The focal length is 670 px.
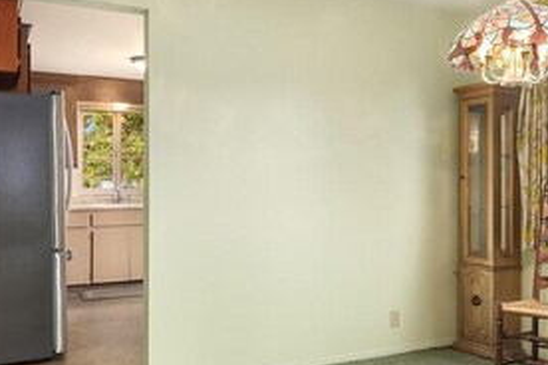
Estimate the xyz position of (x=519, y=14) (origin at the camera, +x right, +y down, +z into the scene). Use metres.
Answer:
(0.91, -0.62, 2.42)

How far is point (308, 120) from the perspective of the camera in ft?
14.0

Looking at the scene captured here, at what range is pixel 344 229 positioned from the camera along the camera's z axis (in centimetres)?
435

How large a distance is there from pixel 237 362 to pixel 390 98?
1978 millimetres

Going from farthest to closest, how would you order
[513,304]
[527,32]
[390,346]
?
[390,346]
[513,304]
[527,32]

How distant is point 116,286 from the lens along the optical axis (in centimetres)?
783

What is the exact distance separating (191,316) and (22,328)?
1341mm

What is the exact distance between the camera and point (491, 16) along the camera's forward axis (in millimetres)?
2488

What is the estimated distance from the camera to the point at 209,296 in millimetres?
3949

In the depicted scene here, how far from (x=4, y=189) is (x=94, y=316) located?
2.01m

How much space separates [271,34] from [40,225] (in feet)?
6.45

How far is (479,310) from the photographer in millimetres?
4346

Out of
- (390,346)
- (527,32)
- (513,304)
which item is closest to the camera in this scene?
(527,32)

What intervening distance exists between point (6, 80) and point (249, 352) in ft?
8.58

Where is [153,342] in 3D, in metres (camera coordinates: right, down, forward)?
(-0.65, 0.89, 3.80)

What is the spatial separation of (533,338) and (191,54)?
2.56 meters

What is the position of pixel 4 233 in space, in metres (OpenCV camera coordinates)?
(-1.69, 0.33, 4.54)

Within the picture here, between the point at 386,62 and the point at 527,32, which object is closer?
the point at 527,32

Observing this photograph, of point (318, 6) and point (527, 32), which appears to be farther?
point (318, 6)

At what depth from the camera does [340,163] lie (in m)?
4.35

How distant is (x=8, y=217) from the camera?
14.9 ft

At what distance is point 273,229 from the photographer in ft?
13.6
